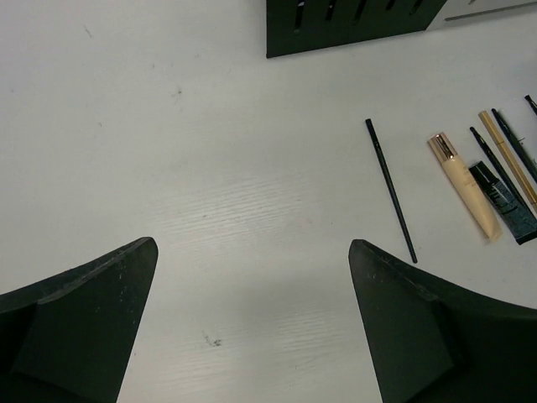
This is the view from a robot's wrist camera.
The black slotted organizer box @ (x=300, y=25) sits 325 mm from the camera.
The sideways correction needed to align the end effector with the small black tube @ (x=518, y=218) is 266 mm right.
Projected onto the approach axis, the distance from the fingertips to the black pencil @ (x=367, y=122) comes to 220 mm.
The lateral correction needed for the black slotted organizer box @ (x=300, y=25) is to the right.
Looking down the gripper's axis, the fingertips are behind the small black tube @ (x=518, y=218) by 122 mm.
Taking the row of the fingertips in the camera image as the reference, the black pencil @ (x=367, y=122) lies above it.
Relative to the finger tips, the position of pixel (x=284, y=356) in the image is lower.
